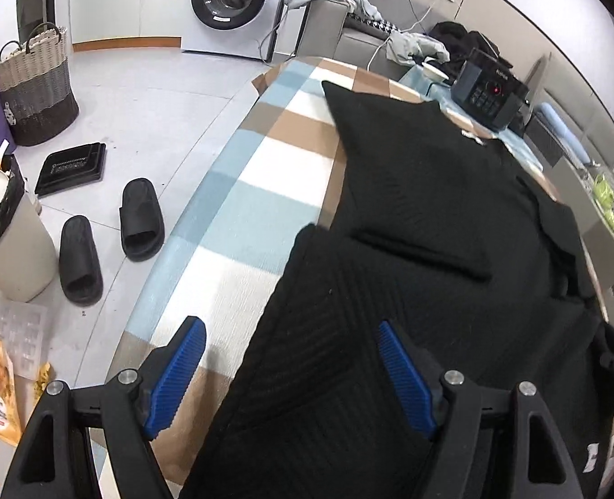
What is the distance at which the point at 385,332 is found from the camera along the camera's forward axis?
0.106 meters

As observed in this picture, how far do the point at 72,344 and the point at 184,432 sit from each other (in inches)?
23.66

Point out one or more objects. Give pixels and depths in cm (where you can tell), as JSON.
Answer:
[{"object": "woven basket", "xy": [35, 85]}, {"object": "washing machine", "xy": [232, 4]}, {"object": "black tray", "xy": [72, 166], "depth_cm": 64.0}, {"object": "checked table", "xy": [250, 215], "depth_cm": 17.9}, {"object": "black cooker", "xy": [491, 92], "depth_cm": 68.7}]

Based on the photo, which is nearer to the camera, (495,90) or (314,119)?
(314,119)

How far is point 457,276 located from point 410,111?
0.893 feet

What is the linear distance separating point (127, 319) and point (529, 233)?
0.763m

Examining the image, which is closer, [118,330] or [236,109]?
[118,330]

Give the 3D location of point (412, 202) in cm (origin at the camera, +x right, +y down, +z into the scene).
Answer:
(8.3, -3.7, 20.4)

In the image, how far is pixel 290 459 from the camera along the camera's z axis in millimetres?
95

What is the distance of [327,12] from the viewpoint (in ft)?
3.431

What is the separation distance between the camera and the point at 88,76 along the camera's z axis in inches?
42.47

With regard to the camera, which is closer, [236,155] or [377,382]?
[377,382]

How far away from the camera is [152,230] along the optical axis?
2.050 feet

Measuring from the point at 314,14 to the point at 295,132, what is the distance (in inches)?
55.05

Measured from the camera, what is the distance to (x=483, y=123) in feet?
2.577

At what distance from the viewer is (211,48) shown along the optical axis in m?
1.405

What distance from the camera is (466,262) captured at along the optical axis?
18.7cm

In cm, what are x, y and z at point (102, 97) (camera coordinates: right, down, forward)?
(-104.0, -78.5, 96.6)
